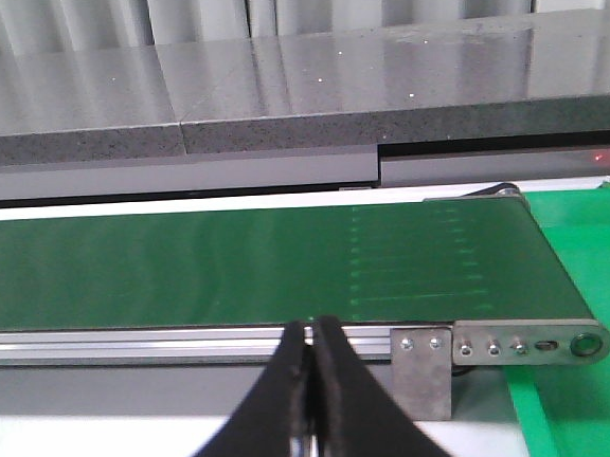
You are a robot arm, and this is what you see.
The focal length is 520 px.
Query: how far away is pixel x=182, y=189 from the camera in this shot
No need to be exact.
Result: 0.64 m.
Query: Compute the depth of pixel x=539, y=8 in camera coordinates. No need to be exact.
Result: 1.07 m.
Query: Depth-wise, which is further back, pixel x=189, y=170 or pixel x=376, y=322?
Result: Pixel x=189, y=170.
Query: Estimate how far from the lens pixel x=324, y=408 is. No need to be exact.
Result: 0.08 m.
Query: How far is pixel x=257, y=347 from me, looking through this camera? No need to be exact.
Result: 0.31 m.
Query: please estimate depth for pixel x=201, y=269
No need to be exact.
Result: 0.36 m.
